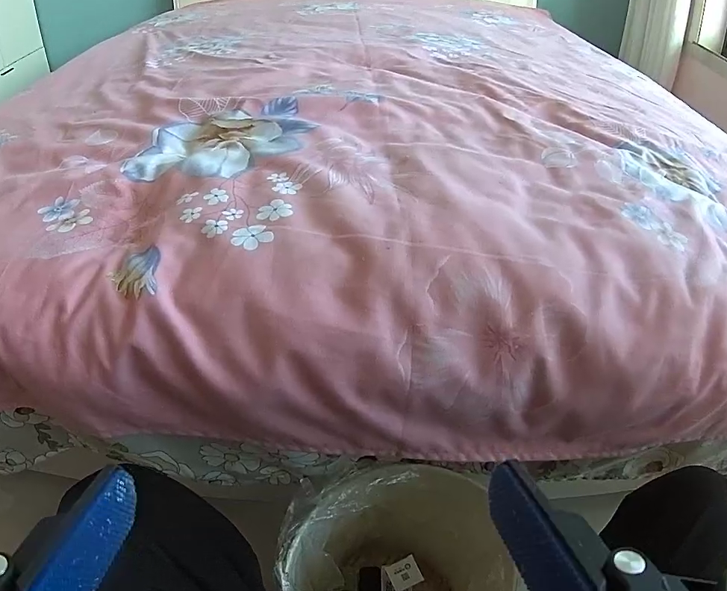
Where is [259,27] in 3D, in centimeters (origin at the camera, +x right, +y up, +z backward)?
(-27.9, 79.2, -115.0)

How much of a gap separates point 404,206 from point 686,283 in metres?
0.280

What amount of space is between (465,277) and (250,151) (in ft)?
0.881

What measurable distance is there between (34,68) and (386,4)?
76.49 inches

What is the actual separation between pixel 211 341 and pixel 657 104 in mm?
1067

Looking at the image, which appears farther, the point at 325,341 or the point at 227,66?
the point at 227,66

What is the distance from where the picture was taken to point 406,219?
1.211ft

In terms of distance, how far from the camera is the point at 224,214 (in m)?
0.368

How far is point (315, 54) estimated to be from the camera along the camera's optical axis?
0.821 m

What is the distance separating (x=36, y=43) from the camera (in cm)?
180.8

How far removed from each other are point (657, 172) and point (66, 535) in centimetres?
68.4

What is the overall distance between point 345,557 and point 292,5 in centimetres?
178.2

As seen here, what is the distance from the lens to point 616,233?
0.385 m

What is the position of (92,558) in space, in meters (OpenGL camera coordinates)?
(-0.057, -0.055, -0.073)

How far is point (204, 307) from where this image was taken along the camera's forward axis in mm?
316

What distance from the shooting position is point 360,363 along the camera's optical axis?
320mm

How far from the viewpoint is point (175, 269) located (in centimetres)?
32.7

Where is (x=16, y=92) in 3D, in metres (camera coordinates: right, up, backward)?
(-1.779, 1.156, -1.727)

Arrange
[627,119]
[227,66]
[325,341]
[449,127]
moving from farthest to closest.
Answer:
[227,66], [627,119], [449,127], [325,341]

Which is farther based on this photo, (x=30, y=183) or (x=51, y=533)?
(x=30, y=183)

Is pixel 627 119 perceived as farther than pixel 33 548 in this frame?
Yes

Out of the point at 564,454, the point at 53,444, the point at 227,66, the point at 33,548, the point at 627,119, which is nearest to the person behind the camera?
the point at 33,548

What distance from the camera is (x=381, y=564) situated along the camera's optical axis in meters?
0.623
